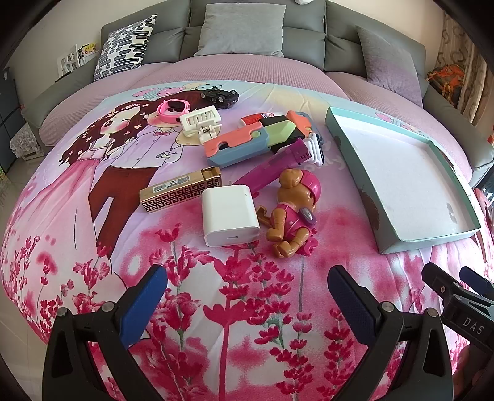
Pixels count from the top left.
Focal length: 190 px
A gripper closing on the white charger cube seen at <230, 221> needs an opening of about 4.0 centimetres.
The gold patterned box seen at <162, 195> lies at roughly 15.7 centimetres from the camera.
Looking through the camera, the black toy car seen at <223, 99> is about 25.6 centimetres away.
